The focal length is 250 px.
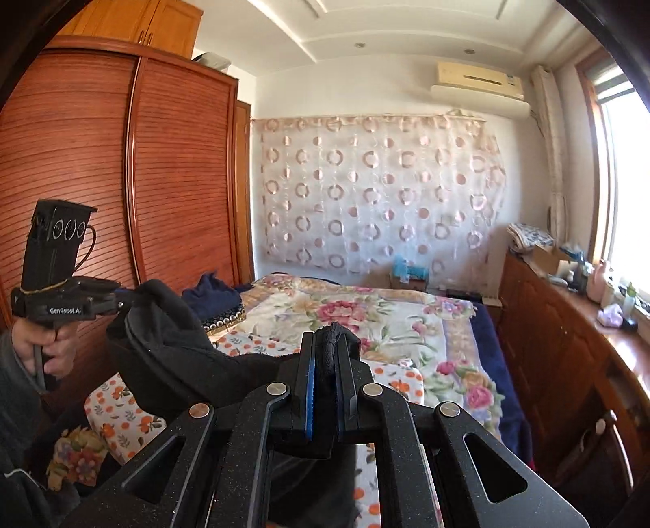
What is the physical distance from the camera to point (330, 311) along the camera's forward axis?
1.473m

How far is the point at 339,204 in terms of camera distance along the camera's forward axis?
209.9 cm

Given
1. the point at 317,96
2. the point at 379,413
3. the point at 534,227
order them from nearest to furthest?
1. the point at 379,413
2. the point at 534,227
3. the point at 317,96

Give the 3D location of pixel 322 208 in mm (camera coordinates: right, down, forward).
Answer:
(1, -594, 2150)

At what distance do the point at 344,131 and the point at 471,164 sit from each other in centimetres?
110.0

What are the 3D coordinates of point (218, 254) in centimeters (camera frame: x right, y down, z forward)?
(-64.0, -13.8, 146.1)

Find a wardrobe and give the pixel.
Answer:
(102,183)

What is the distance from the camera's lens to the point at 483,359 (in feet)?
3.283

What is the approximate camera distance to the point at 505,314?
1.447m

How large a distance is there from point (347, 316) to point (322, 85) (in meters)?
1.999

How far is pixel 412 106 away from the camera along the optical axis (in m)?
1.665

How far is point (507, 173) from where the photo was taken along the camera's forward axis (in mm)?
1576

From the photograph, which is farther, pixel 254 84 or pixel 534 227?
pixel 254 84

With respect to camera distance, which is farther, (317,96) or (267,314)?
(317,96)

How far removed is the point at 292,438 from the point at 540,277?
1636 millimetres

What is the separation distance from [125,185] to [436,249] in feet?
7.050

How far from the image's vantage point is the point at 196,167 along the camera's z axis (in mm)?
1154

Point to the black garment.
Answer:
(171, 358)

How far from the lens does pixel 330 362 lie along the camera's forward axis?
0.330 ft
